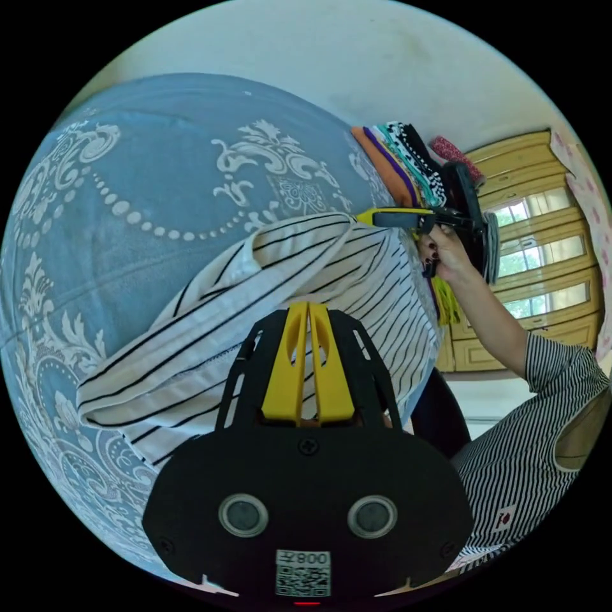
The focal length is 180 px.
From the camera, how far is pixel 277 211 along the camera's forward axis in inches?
10.45

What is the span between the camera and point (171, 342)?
0.151 m

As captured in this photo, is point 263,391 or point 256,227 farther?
point 256,227

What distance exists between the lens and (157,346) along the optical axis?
14.1 centimetres

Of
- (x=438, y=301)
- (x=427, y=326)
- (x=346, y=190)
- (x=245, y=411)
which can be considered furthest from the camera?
(x=438, y=301)

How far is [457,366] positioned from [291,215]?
244.9 cm

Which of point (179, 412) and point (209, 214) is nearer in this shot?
point (179, 412)

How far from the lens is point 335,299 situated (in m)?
0.298

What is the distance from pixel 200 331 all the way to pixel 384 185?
84.9 cm

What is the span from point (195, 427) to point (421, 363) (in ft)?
1.765

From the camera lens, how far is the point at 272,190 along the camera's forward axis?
265 mm

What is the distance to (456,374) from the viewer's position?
5.498ft

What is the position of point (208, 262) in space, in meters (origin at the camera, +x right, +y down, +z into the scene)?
(-0.121, -0.059, 0.193)

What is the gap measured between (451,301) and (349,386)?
0.907 metres

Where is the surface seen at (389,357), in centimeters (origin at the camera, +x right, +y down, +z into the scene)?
(18.4, 10.4, 37.3)

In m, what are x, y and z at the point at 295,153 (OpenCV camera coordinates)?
(-0.029, -0.361, 0.315)

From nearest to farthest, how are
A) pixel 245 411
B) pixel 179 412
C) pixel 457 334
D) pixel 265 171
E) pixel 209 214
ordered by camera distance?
pixel 245 411 < pixel 179 412 < pixel 209 214 < pixel 265 171 < pixel 457 334

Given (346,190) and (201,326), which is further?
(346,190)

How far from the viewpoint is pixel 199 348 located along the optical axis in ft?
0.546

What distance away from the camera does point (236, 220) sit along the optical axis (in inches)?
8.69

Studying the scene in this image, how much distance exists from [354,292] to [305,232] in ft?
0.471

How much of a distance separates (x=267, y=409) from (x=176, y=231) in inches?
8.86

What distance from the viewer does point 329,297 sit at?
0.288 metres
